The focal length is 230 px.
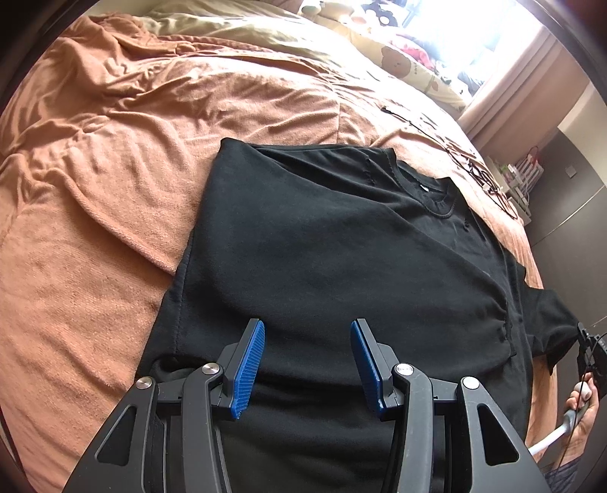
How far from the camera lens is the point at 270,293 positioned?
0.167 metres

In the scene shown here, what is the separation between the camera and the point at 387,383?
70 millimetres

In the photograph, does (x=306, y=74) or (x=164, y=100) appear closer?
(x=164, y=100)

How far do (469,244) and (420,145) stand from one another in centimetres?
24.5

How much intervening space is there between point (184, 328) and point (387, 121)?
19.76 inches

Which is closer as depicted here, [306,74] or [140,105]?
[140,105]

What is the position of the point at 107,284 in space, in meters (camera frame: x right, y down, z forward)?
(-0.155, 0.016, 0.134)

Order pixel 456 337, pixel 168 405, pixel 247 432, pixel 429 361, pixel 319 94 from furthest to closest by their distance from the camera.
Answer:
1. pixel 319 94
2. pixel 456 337
3. pixel 429 361
4. pixel 247 432
5. pixel 168 405

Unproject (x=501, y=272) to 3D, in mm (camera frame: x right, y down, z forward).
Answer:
(384, 18, 338)

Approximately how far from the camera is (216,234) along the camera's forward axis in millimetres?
172

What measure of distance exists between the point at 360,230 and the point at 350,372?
5.43 inches

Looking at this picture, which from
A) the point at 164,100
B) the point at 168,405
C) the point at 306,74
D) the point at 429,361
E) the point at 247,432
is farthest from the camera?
the point at 306,74

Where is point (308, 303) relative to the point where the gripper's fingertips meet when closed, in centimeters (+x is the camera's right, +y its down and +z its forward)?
(0.3, -0.5, 4.2)

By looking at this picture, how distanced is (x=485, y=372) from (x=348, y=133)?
395mm

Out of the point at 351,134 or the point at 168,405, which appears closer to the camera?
the point at 168,405

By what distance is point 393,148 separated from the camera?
1.151 ft

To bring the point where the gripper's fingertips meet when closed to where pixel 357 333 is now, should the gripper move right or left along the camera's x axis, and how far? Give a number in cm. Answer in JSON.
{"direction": "right", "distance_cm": 2.5}

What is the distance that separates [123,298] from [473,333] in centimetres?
36.1

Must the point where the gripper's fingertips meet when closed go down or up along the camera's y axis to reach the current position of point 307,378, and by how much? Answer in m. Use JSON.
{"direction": "down", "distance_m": 0.043}

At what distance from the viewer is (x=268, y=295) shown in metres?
0.166

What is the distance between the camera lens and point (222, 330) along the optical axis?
0.472 feet

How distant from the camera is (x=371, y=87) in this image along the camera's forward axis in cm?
51.6

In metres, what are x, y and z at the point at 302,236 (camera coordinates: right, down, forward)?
(-0.002, -0.024, 0.203)

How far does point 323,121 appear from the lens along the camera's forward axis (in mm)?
326

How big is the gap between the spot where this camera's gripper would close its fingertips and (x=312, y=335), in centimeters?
3.6

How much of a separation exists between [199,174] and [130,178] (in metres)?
0.080

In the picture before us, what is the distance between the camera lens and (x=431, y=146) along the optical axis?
457 millimetres
